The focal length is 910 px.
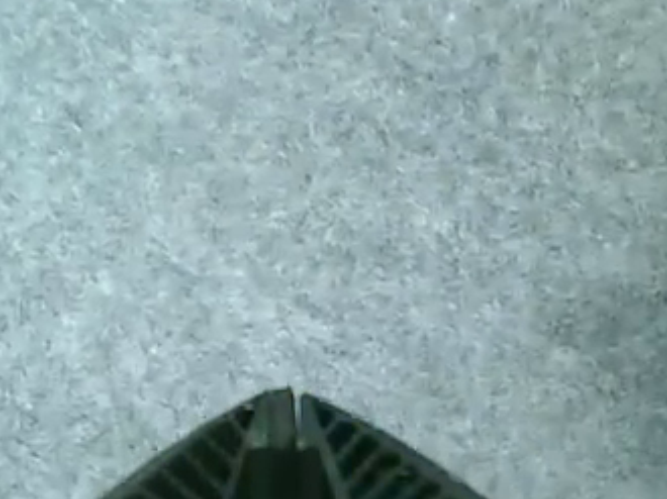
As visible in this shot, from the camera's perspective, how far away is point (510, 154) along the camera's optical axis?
0.251 meters

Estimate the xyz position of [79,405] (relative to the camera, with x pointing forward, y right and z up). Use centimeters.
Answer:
(26.9, -7.4, -4.6)

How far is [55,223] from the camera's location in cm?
27.5

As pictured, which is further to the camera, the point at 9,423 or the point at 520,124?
the point at 9,423

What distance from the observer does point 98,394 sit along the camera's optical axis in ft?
0.879

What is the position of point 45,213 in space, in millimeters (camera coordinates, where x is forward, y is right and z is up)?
(276, -86, 11)

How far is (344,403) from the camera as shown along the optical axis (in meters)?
0.254

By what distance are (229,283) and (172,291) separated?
0.057ft

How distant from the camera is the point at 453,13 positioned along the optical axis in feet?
0.842

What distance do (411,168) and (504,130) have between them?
28mm

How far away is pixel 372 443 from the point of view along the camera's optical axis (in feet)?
0.392

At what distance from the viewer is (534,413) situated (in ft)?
0.798

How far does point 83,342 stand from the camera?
0.886 feet

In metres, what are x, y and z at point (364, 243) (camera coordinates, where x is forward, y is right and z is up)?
(0.257, 0.009, 0.002)

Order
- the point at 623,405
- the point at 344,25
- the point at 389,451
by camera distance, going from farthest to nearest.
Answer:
the point at 344,25 → the point at 623,405 → the point at 389,451

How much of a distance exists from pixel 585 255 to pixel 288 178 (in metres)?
0.086

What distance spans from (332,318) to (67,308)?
0.080 metres

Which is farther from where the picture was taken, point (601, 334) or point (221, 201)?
point (221, 201)

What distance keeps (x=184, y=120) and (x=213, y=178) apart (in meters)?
0.020

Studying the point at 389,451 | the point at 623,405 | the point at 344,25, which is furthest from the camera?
the point at 344,25

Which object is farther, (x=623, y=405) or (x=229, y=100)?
(x=229, y=100)

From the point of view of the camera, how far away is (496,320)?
0.812 ft

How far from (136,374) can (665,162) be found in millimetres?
160
